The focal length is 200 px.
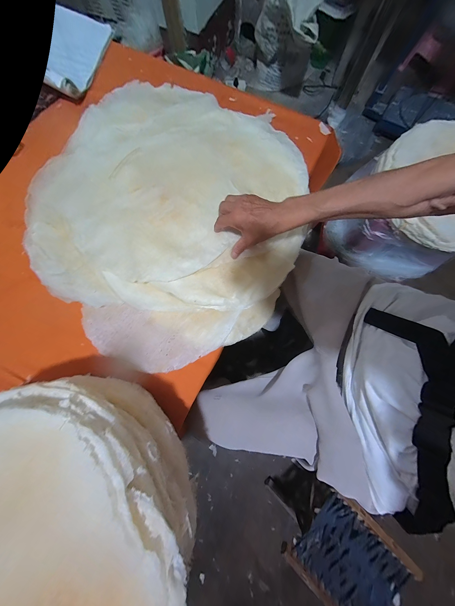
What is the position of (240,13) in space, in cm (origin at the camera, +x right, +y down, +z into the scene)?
(7.4, -167.0, 113.6)

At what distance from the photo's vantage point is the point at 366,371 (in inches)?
13.03

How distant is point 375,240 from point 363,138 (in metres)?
0.95

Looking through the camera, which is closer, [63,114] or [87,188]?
[87,188]

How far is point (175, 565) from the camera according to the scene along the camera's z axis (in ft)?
0.70

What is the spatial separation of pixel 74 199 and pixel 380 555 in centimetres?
122.4

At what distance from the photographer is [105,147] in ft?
1.57

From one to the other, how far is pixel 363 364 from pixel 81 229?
2.068 ft

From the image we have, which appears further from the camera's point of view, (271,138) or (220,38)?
(220,38)

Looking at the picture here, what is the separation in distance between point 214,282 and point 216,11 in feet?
5.45

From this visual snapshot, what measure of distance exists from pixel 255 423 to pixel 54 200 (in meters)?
0.68

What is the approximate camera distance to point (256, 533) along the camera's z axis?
790 millimetres

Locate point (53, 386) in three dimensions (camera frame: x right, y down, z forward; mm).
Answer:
(-250, 119, 283)

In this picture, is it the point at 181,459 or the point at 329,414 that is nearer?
the point at 181,459

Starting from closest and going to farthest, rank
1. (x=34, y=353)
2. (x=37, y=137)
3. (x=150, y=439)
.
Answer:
(x=150, y=439) → (x=34, y=353) → (x=37, y=137)

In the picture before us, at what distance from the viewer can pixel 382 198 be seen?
0.874 feet

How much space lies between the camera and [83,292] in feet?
1.37

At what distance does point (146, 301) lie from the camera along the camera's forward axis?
1.355 ft

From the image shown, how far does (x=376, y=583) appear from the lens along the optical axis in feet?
1.71

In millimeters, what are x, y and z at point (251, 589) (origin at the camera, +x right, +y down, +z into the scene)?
(91, 1084, 746)

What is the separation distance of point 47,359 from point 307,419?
0.54 m

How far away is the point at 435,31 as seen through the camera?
1.09 meters

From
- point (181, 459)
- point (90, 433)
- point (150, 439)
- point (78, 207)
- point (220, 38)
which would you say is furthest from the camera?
point (220, 38)
